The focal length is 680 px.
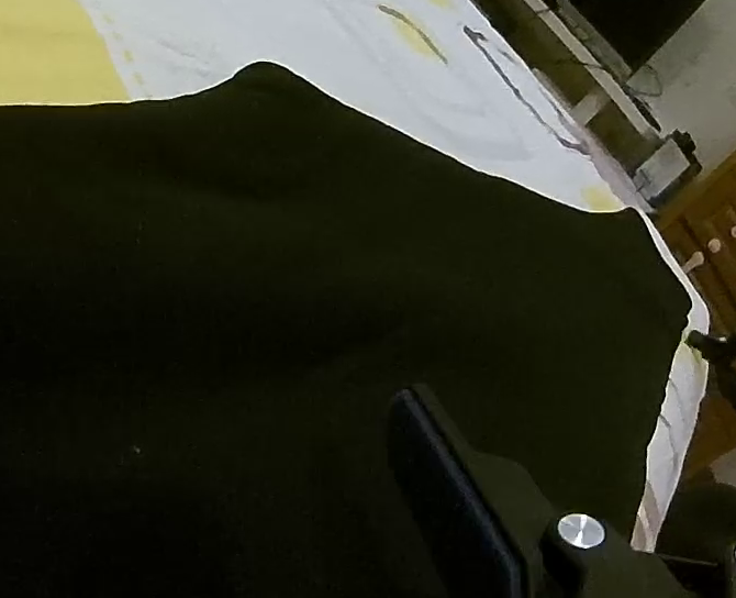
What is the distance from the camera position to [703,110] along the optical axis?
1.90m

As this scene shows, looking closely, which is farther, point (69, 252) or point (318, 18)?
point (318, 18)

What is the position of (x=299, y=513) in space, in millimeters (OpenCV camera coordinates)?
(-13, 45, 138)

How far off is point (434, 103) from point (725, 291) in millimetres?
1423

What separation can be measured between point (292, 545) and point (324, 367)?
2.06 inches

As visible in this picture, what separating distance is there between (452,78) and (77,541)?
557mm

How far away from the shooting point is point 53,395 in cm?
11.4

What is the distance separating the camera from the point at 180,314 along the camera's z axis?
147mm

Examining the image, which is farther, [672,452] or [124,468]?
[672,452]

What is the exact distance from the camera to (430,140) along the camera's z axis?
42.1 cm

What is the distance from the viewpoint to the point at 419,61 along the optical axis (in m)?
0.54

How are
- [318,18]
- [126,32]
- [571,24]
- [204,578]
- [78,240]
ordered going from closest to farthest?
1. [204,578]
2. [78,240]
3. [126,32]
4. [318,18]
5. [571,24]

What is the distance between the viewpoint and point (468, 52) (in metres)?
0.73

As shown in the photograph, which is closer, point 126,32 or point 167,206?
point 167,206

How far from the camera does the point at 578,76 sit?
1.88 meters

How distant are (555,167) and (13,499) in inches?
25.42

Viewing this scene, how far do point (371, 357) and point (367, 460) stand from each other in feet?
0.12

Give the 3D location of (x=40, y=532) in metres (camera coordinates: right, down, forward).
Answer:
(-0.052, 0.041, 0.098)

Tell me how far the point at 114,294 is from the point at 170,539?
0.176 ft

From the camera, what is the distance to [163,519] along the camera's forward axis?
0.12 meters

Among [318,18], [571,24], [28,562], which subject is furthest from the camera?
[571,24]

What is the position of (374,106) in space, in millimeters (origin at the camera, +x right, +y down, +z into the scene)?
(6, -111, 386)

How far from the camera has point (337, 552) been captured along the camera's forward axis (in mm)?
137
